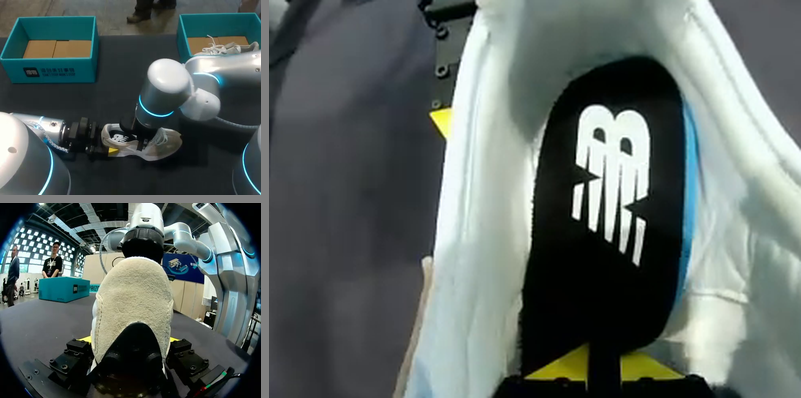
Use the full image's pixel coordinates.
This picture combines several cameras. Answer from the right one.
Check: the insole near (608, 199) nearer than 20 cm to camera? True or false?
True.
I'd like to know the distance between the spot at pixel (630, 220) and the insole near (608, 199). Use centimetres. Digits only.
1.1
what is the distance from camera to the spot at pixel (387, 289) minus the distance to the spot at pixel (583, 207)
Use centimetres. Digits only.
4.7
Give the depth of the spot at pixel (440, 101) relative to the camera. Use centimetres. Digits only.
11.5
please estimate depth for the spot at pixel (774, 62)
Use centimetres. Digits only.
15.5
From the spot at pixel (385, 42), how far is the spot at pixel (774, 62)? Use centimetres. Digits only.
27.0
